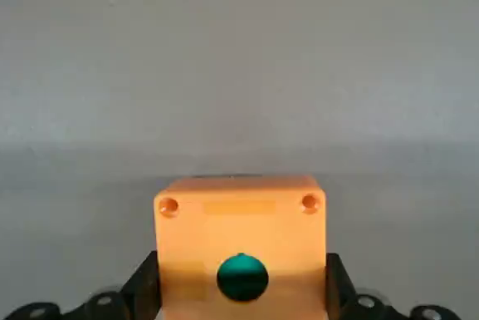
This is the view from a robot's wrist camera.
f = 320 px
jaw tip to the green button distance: 1.9 centimeters.
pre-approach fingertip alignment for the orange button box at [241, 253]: Left by 0.1 centimeters, up by 1.4 centimeters.
